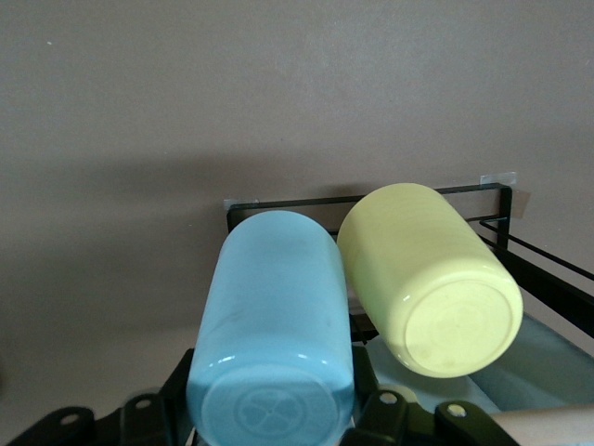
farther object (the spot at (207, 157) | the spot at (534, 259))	the spot at (534, 259)
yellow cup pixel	(426, 273)
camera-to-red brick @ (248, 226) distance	not in this picture
